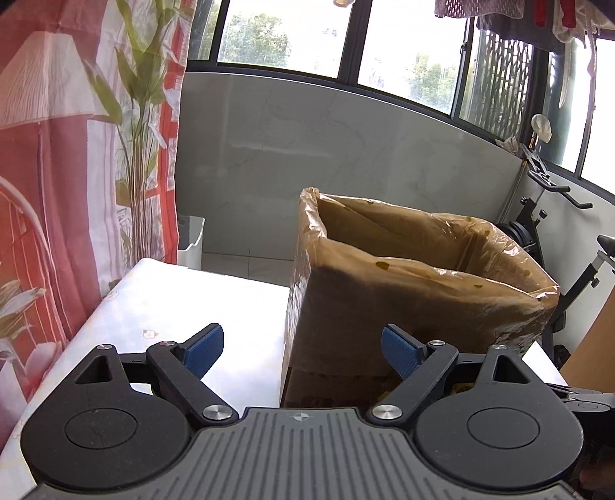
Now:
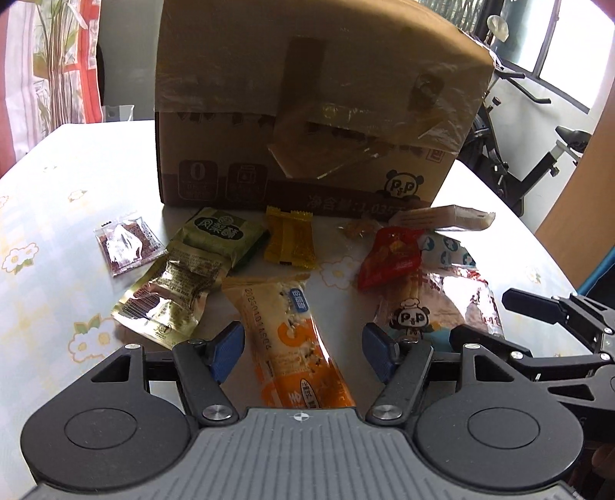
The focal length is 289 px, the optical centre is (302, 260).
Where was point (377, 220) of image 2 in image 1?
hidden
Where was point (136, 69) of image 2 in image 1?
[205, 174]
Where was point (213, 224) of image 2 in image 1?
hidden
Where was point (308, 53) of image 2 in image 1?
[422, 338]
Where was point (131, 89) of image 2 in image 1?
[199, 193]
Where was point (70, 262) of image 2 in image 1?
hidden
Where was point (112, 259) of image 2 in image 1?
hidden
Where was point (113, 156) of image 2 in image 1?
hidden
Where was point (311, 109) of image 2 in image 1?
hidden
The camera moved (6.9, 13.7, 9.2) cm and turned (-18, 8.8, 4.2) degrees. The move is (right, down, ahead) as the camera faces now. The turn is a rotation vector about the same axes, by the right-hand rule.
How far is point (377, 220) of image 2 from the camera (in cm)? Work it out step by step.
In image 1: hidden, so can't triangulate
Depth by eye ≈ 30.7 cm
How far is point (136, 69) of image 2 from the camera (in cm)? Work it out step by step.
In image 1: (205, 174)
Lens distortion: too large to triangulate
Depth by eye ≈ 97.8 cm
